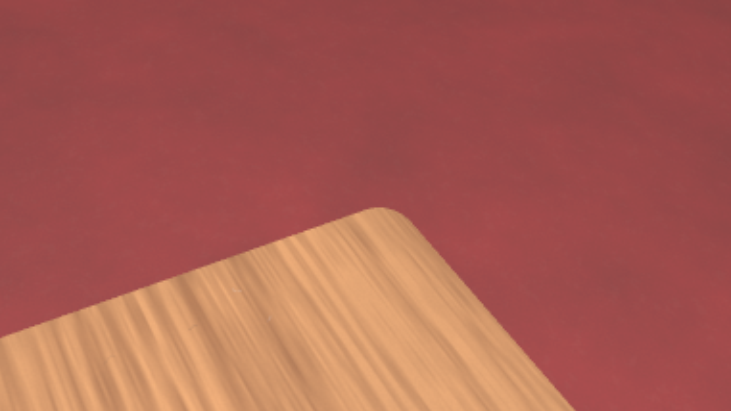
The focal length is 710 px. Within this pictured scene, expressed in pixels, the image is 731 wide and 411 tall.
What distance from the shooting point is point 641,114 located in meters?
0.322

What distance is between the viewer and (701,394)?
222 millimetres

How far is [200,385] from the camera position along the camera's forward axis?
193 millimetres

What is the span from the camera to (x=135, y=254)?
0.220 m

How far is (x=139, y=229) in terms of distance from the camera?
0.228m

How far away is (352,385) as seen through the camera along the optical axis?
0.202m

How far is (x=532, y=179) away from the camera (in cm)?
27.9

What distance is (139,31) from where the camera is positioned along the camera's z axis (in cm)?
30.7
